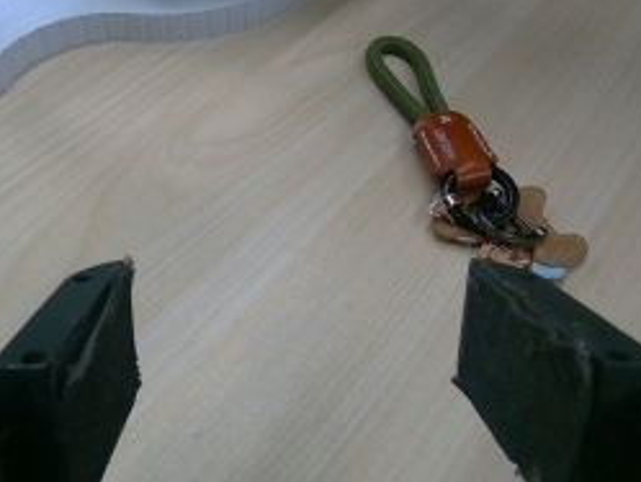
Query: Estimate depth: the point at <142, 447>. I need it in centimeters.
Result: ~15.7 centimeters.
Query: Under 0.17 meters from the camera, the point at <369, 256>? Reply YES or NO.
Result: NO.
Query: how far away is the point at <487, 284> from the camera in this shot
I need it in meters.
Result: ~0.096 meters.
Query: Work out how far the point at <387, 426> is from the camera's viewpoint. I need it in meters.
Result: ~0.171 meters.
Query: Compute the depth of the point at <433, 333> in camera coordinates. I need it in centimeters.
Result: ~19.3 centimeters.
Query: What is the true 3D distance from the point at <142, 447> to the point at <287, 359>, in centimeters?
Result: ~5.2 centimeters.
